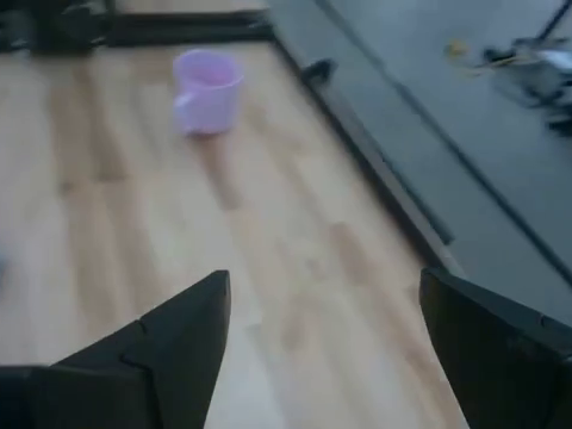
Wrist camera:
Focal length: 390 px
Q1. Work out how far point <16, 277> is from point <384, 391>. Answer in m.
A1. 0.397 m.

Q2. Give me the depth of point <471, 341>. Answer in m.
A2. 0.081 m.

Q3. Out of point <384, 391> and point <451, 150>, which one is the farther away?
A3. Point <451, 150>.

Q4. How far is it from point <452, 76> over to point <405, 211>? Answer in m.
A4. 2.474 m.

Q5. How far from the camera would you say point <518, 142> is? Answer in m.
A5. 2.321 m.

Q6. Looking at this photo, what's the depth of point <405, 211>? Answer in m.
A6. 0.539 m.

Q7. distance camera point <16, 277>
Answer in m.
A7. 0.393 m.

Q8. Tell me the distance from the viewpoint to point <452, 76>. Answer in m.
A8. 2.616 m.

